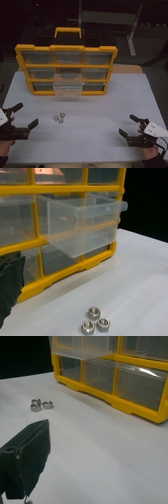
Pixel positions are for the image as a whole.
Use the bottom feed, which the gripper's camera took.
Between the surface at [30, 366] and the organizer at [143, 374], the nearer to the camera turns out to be the organizer at [143, 374].
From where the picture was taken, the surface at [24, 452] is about 70 mm away.
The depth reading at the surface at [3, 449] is 68 mm.
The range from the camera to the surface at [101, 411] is 355 mm.
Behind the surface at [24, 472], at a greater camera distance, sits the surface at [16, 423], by 246 mm.
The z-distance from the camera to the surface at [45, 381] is 552 mm.
